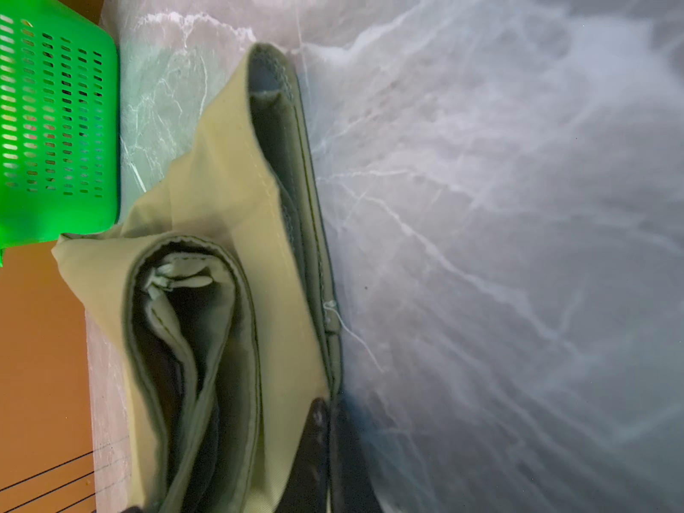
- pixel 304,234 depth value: 10.3 centimeters
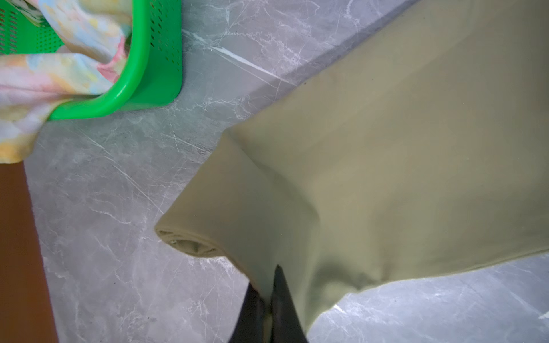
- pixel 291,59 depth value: 22.3 centimeters
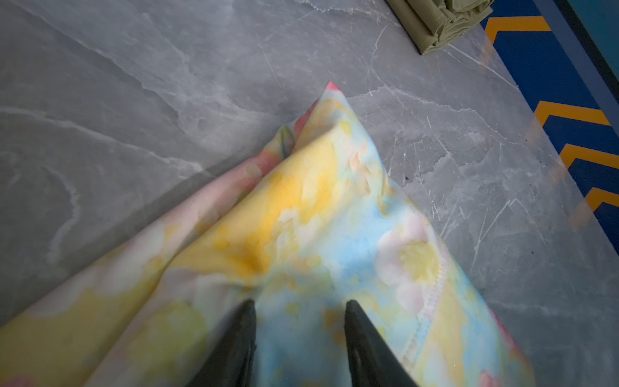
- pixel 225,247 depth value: 8.8 centimeters
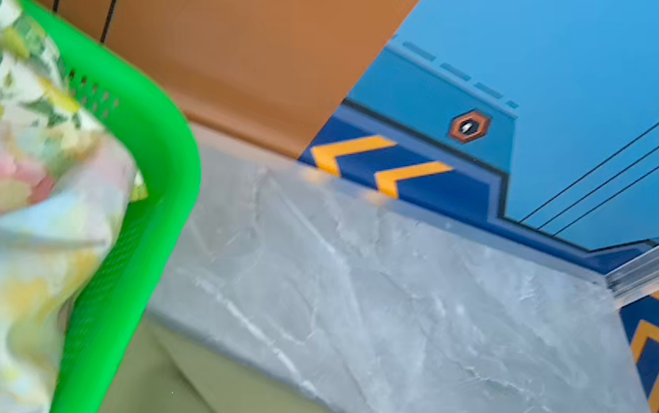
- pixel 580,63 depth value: 50.0 centimeters
